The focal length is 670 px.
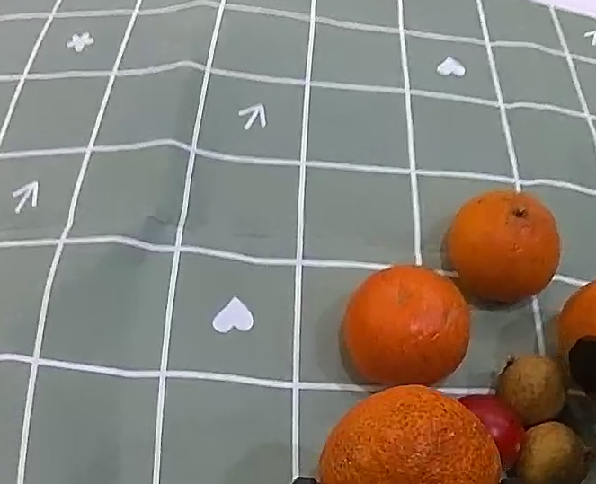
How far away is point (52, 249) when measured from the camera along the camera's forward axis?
0.254 meters

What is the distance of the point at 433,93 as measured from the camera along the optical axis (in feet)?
1.047

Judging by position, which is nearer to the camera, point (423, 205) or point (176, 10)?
point (423, 205)

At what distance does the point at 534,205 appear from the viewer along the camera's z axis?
0.246 metres

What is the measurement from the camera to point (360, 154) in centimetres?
29.3

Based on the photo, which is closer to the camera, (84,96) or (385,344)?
(385,344)

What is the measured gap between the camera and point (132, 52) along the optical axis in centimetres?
32.0

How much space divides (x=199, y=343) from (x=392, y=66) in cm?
17.3

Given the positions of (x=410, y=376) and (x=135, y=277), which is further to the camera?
(x=135, y=277)

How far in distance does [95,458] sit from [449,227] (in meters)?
0.166

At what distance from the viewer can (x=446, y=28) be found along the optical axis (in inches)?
13.76

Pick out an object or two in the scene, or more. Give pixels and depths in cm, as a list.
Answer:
- checked cloth (54, 276): 24.8 cm
- bumpy orange (411, 478): 13.1 cm

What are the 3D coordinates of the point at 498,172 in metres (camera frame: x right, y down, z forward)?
(0.090, -0.033, 0.295)

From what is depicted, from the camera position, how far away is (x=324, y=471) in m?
0.144

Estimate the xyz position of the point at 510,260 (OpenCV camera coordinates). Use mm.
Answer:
(78, 6, 238)

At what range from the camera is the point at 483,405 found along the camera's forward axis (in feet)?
0.696

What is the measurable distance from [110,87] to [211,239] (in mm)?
102

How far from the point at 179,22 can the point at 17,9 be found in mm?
98
